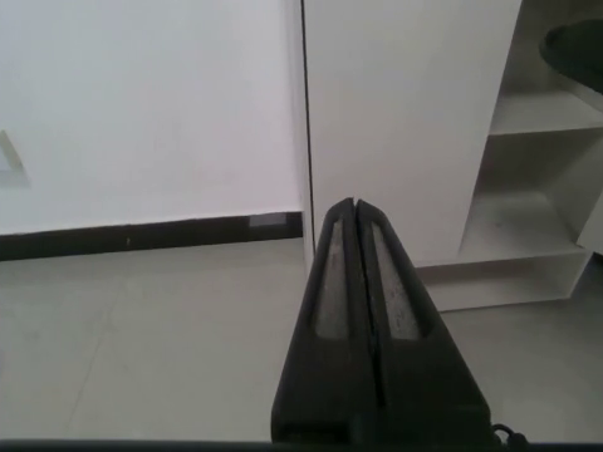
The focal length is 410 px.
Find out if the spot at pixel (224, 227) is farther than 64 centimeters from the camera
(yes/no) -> Yes.
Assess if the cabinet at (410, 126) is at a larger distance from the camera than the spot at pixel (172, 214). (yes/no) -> No.
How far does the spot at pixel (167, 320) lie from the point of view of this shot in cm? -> ~77.2 centimeters.
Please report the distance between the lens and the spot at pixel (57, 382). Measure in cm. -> ~69.4 centimeters.
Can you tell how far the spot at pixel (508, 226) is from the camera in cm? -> ~72.0 centimeters.
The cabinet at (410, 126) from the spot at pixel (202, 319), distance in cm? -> ~50.8 centimeters.
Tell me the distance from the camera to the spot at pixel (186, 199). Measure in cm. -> ~84.7 centimeters.
